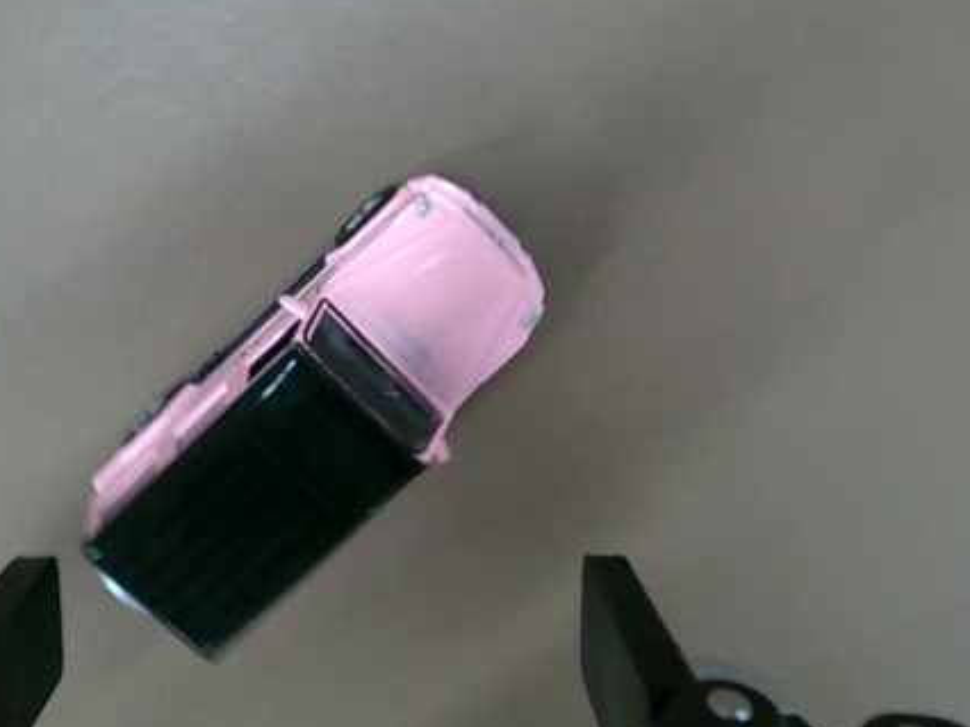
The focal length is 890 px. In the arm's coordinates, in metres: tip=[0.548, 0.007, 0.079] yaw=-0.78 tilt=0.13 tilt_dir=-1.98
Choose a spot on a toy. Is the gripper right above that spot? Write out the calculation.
Toy: at (262, 461)
Going straight down, the gripper lands at: (325, 469)
Offset right in the picture ≈ -0.014 m
Offset up in the picture ≈ 0.003 m
Picture right, in the arm's axes = (cos(yaw), sin(yaw)) = (cos(-0.78), sin(-0.78)) = (0.711, -0.703)
Picture up, in the arm's axes = (-sin(yaw), cos(yaw)) = (0.703, 0.711)
Move = offset right × picture right + offset up × picture up = -0.014 × (0.711, -0.703) + 0.003 × (0.703, 0.711) = (-0.008, 0.012) m
New position = tip + move = (0.548, 0.007) + (-0.008, 0.012) = (0.540, 0.019) m
Length of the move = √((-0.008)² + 0.012²) = 0.014 m
Lined up (within 0.02 m)? 0.014 < 0.02, so yes
